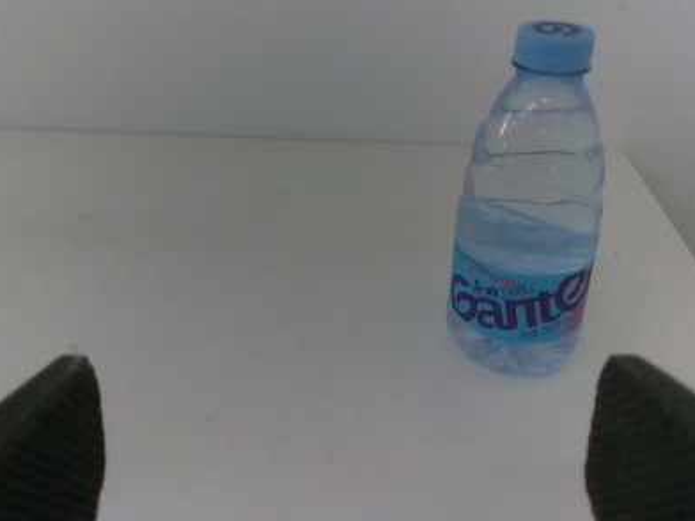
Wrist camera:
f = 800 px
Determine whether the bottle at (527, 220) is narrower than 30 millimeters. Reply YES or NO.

NO

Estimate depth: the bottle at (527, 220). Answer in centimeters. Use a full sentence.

Measured from the camera, the bottle at (527, 220) is 35.3 centimeters away.

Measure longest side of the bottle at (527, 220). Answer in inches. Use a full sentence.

Lengthwise, the bottle at (527, 220) comes in at around 6.5 inches.

